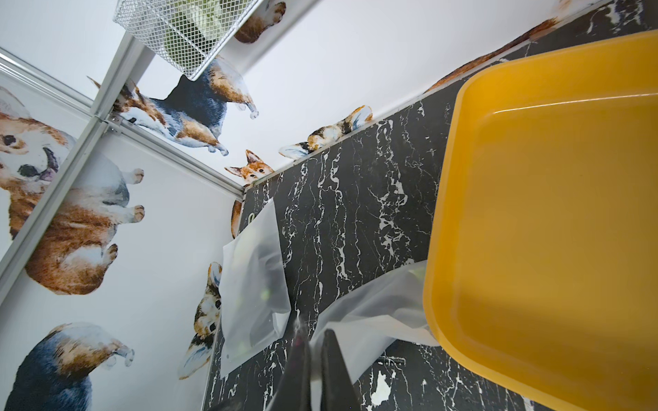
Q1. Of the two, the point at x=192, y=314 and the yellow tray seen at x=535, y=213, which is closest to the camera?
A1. yellow tray seen at x=535, y=213

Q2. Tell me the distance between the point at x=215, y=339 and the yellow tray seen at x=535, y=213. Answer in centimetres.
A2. 76.7

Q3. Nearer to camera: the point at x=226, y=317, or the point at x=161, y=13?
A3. point at x=161, y=13

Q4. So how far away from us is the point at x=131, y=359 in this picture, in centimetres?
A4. 51.3

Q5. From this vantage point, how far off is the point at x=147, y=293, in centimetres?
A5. 56.7

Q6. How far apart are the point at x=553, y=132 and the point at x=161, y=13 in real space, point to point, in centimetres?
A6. 51.9

